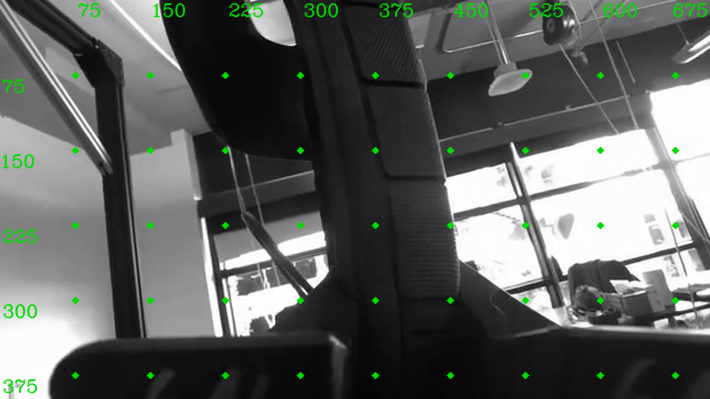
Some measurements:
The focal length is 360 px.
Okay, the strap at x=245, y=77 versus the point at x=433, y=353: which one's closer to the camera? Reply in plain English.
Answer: The point at x=433, y=353 is in front.
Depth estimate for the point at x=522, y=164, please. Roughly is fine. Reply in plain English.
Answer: 391 centimetres, roughly.
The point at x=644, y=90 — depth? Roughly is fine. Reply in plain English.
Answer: The camera is 390 centimetres from the point at x=644, y=90.
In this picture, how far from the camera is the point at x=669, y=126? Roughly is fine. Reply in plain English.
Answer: Estimated at 382 centimetres.
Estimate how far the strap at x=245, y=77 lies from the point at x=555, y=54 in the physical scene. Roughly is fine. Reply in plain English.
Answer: My estimate is 490 centimetres.
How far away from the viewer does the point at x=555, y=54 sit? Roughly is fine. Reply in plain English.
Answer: 409 centimetres from the camera.
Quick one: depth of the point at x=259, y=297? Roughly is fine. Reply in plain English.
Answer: It's 364 centimetres away.
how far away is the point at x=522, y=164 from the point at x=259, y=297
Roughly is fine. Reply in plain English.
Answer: It's about 314 centimetres.
